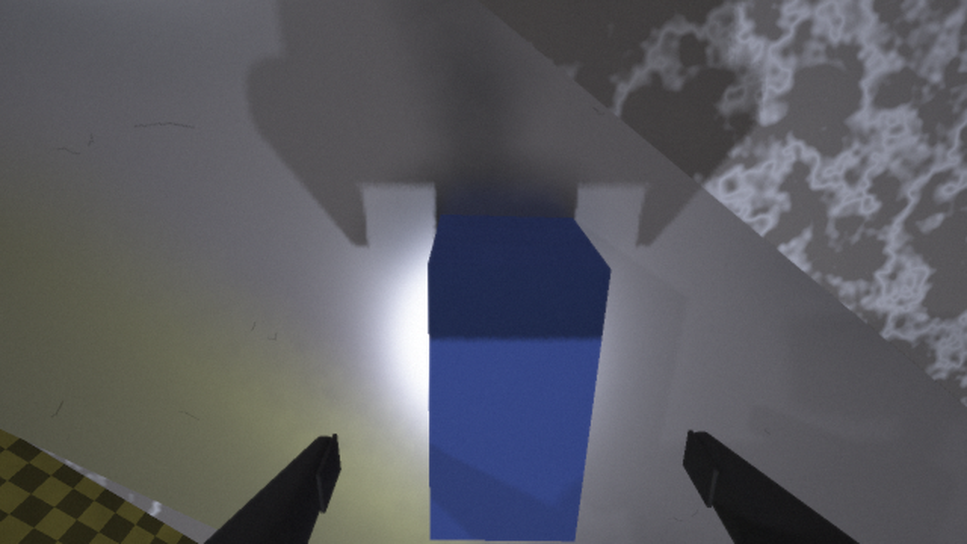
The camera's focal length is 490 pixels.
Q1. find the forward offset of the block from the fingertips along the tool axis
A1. Still 1.4 cm.

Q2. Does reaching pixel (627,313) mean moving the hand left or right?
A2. Pretty sure it's right.

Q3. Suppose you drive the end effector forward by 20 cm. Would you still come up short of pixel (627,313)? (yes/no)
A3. No.

